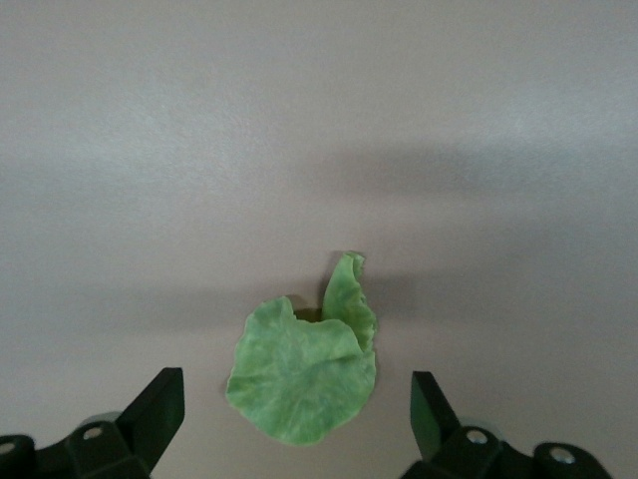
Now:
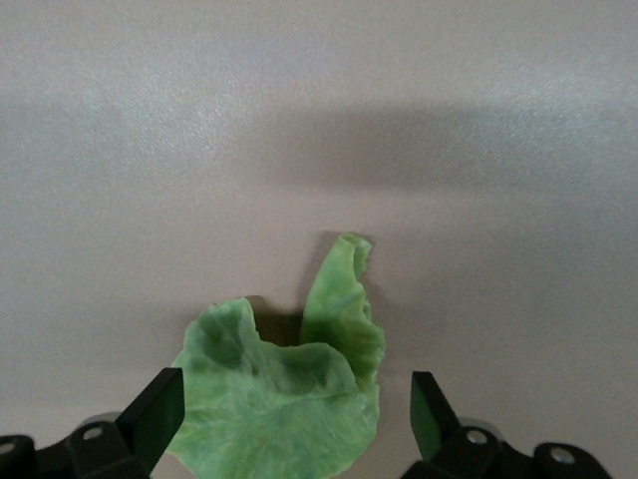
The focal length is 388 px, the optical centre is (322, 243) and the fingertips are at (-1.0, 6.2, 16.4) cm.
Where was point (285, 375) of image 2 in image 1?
[313, 345]
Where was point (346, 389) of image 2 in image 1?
[352, 352]
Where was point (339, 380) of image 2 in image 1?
[348, 345]
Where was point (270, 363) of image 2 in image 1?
[303, 337]
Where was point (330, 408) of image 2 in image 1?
[342, 368]
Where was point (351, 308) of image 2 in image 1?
[353, 298]
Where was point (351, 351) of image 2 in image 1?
[355, 326]
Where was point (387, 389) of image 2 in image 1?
[380, 354]
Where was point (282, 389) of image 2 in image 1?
[311, 356]
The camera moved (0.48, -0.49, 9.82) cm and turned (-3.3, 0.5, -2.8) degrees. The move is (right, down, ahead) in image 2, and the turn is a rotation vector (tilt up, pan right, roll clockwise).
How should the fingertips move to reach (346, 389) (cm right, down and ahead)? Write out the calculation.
Same point in image 1: (352, 352)
Lens distortion: small
With the camera's turn undone = (352, 352) rotated by (3.3, -0.5, 2.8) degrees = (343, 329)
Shift in y = 329 - 389 = -60 px
Pixels from centre = 329 - 243 = 86 px
Depth = (focal length * move down - pixels from centre * move ahead) / shift = (388 * (-0.49) - 86 * 9.82) / (-60) = (-190.12 - 844.52) / (-60) = -1034.64 / (-60) = 17.2 cm
Right of the camera = (x - centre x) * depth / focal length = (346 - 322) * 17.2 / 388 = 1.1 cm
Down from the camera = (y - centre y) * depth / focal length = (389 - 243) * 17.2 / 388 = 6.5 cm
Offset = (right, down, depth) - fingertips = (1.1, 6.5, 17.2) - (-1.0, 6.2, 16.4) = (2.1, 0.3, 0.8) cm
If I closed now, would that point be between the fingertips? maybe
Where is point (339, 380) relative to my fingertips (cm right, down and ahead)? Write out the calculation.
Same point in image 1: (348, 345)
Lens distortion: small
With the camera's turn undone = (348, 345) rotated by (3.3, -0.5, 2.8) degrees = (340, 322)
Shift in y = 322 - 380 = -58 px
Pixels from centre = 322 - 243 = 79 px
Depth = (focal length * move down - pixels from centre * move ahead) / shift = (388 * (-0.49) - 79 * 9.82) / (-58) = (-190.12 - 775.78) / (-58) = -965.9 / (-58) = 16.7 cm
Right of the camera = (x - centre x) * depth / focal length = (339 - 322) * 16.7 / 388 = 0.7 cm
Down from the camera = (y - centre y) * depth / focal length = (380 - 243) * 16.7 / 388 = 5.9 cm
Offset = (right, down, depth) - fingertips = (0.7, 5.9, 16.7) - (-1.0, 6.2, 16.4) = (1.7, -0.3, 0.3) cm
If I closed now, would that point be between the fingertips? yes
